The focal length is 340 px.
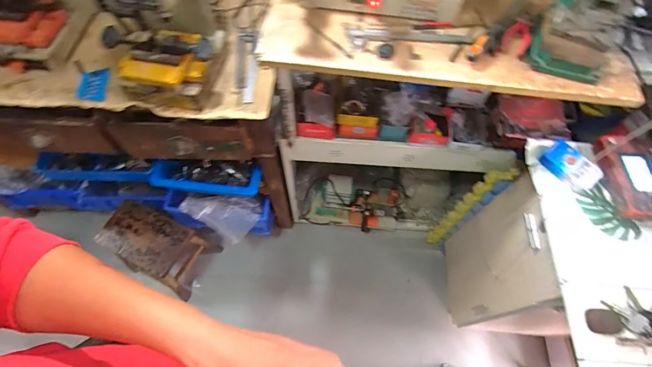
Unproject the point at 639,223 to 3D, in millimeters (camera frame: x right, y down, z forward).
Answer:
(585, 75, 635)

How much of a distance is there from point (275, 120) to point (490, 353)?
3.573 feet

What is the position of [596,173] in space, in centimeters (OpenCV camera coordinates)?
(52.4, -1.9, 65.9)

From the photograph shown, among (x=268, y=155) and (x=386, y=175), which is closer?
(x=268, y=155)

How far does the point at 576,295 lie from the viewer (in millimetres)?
571

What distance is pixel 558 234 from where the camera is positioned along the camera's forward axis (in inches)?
25.08

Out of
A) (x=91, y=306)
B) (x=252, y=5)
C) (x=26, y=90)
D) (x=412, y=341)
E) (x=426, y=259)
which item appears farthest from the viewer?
(x=426, y=259)

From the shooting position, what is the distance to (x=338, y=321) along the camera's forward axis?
1.250 metres

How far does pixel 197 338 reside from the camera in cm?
25.2

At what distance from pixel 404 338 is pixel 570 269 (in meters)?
0.703

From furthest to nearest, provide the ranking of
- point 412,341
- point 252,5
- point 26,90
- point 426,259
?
point 426,259, point 412,341, point 252,5, point 26,90

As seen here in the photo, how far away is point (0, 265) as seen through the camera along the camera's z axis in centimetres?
24.7

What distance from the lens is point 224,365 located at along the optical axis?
0.792ft

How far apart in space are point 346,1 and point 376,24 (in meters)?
0.067

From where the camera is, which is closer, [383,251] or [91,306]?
[91,306]

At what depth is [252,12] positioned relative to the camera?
2.797ft

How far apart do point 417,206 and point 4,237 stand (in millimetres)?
1211

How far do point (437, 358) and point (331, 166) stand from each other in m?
0.736

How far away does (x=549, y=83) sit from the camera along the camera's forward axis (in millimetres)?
579

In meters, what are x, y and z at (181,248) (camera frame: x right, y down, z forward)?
(-0.444, 0.199, 1.047)

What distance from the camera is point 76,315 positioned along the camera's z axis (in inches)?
10.09

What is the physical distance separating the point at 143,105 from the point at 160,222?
1.582 ft

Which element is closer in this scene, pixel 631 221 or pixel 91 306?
pixel 91 306
